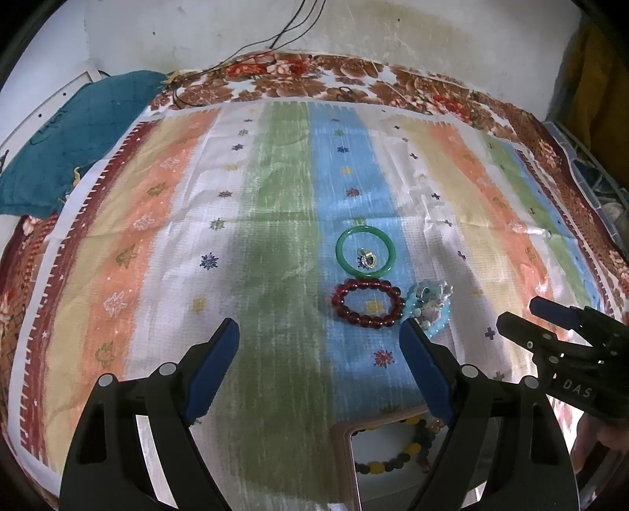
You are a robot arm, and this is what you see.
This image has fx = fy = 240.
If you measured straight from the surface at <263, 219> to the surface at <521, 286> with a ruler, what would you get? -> 40.5 cm
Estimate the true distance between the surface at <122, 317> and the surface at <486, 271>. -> 48.5 cm
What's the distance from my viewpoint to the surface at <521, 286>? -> 28.0 cm
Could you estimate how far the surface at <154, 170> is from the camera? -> 35.2 cm
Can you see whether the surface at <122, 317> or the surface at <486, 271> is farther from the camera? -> The surface at <486, 271>
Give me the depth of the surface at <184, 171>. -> 34.9 cm
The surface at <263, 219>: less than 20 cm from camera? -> No
